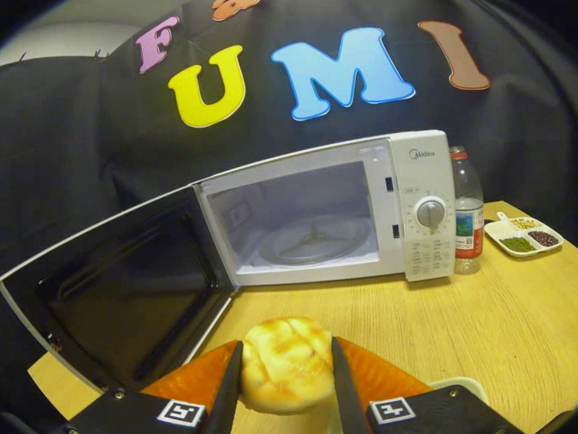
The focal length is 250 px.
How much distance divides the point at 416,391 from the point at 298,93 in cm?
72.6

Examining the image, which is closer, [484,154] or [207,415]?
[207,415]

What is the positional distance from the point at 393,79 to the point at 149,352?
79.2 cm

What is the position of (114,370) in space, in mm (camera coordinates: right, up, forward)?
(-172, -164, 155)

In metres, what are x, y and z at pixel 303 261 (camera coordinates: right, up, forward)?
(0.025, -0.086, 0.427)

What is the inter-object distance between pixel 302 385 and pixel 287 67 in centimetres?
77.3

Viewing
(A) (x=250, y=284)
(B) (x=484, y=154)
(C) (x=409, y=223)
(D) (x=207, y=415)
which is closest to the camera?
(D) (x=207, y=415)

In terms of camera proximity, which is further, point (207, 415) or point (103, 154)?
point (103, 154)

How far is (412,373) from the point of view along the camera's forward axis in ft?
0.64

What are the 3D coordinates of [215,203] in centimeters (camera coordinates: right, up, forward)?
(-12.3, 2.7, 41.5)

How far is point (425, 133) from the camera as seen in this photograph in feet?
0.88

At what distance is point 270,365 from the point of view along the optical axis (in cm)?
10.4

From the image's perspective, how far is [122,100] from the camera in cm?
80.2

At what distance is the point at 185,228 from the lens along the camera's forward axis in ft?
1.19

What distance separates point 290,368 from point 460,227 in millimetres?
337

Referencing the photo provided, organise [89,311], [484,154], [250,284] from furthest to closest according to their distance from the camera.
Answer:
[484,154] > [250,284] > [89,311]

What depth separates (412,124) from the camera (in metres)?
0.56

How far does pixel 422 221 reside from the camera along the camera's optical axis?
30.6cm

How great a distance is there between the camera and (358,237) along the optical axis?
1.489 feet

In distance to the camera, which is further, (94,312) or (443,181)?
(443,181)

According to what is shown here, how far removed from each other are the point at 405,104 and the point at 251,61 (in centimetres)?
46.5

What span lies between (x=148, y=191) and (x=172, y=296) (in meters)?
0.76

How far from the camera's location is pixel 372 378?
8.2cm
